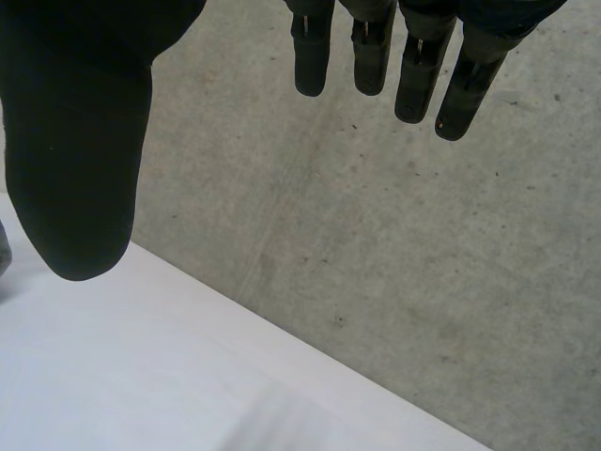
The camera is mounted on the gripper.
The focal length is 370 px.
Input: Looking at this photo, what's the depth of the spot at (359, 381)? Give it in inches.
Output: 27.2 inches
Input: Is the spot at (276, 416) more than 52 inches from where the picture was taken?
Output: no
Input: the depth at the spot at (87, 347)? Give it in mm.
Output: 526 millimeters
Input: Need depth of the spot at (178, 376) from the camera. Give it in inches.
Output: 21.5 inches
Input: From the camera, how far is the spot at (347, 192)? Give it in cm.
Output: 71.1 centimeters
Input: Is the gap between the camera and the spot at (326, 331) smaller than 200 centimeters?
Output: yes
